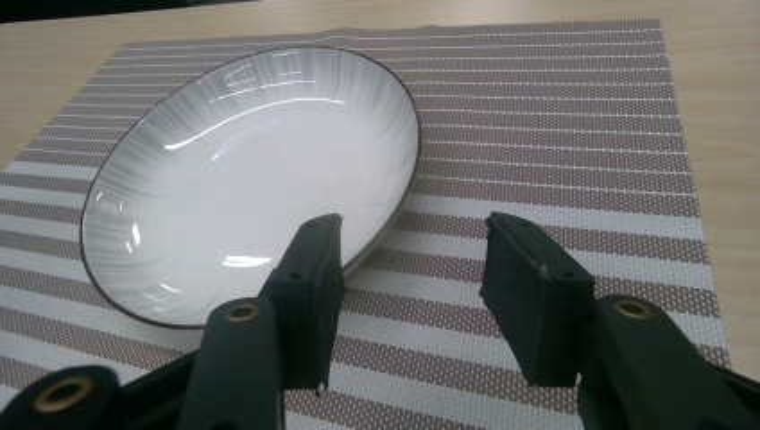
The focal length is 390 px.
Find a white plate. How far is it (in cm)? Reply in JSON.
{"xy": [278, 146], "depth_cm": 24.6}
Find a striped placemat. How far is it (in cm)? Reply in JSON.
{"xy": [554, 147], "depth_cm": 20.8}
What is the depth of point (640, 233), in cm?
17.3
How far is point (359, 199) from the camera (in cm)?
21.3
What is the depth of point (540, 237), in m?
0.087
